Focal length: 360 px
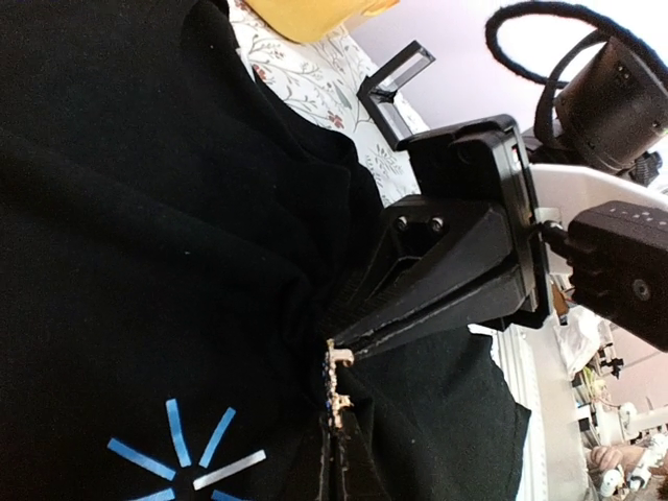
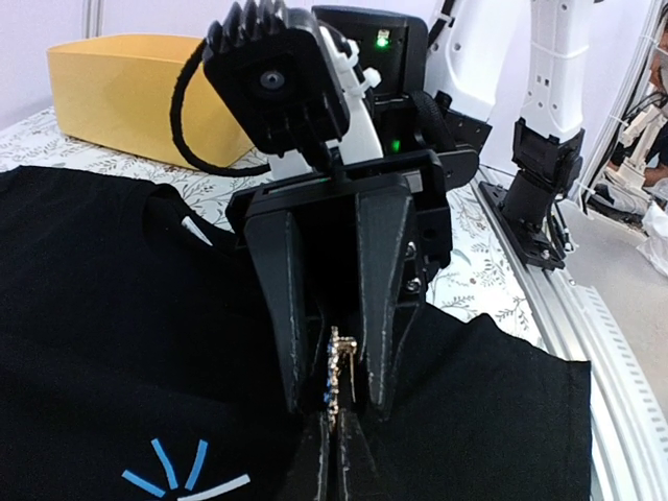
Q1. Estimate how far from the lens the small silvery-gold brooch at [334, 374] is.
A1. 97mm

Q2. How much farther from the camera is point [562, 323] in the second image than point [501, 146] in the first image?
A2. 171mm

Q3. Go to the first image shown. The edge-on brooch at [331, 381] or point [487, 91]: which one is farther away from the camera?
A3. Point [487, 91]

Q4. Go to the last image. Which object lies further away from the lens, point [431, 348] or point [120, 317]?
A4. Point [431, 348]

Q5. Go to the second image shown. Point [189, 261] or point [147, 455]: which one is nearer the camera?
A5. Point [147, 455]

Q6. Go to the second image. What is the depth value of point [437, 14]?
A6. 208mm

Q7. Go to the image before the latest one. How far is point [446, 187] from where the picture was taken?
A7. 147mm

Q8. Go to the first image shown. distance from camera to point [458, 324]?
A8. 125mm

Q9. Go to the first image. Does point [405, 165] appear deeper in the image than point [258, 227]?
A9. Yes

